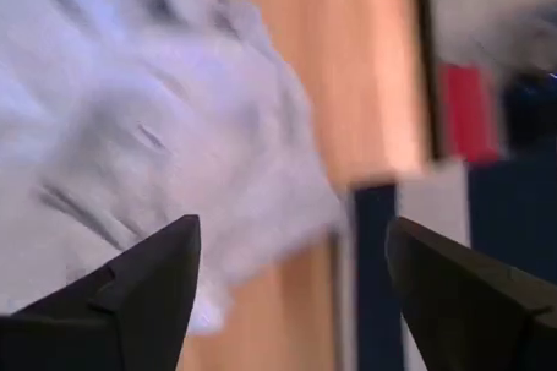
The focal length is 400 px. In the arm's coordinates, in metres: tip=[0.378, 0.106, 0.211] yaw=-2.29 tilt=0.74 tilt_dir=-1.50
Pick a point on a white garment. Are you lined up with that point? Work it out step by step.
White garment: pixel (195, 107)
Going straight down, the gripper lands at: (125, 228)
Error right in the picture ≈ 0.048 m
Error up in the picture ≈ 0.090 m
Picture right, in the arm's axes = (cos(yaw), sin(yaw)) = (cos(-2.29), sin(-2.29)) = (-0.659, -0.752)
Picture up, in the arm's axes = (-sin(yaw), cos(yaw)) = (0.752, -0.659)
Move = error right × picture right + error up × picture up = 0.048 × (-0.659, -0.752) + 0.090 × (0.752, -0.659) = (0.036, -0.095) m
Target = tip + move = (0.378, 0.106) + (0.036, -0.095) = (0.414, 0.011) m
Distance to move = √(0.036² + (-0.095)²) = 0.102 m
Lined up (within 0.02 m)? 0.102 ≥ 0.02, so no
